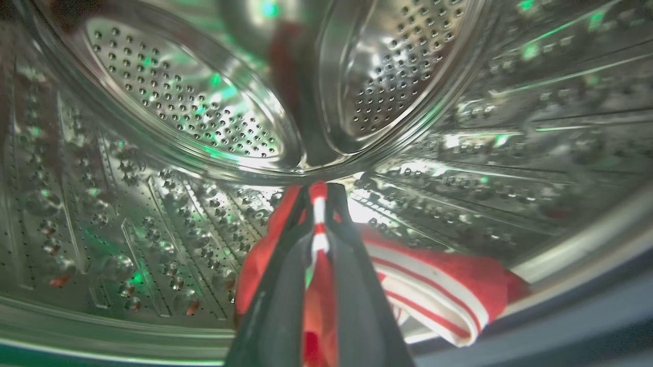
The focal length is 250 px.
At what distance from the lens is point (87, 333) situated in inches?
5.62

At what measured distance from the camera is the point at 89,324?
5.74 inches

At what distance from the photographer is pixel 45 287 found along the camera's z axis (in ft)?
0.46

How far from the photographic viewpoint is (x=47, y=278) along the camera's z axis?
14.2cm

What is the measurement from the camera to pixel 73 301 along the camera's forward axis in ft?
0.48
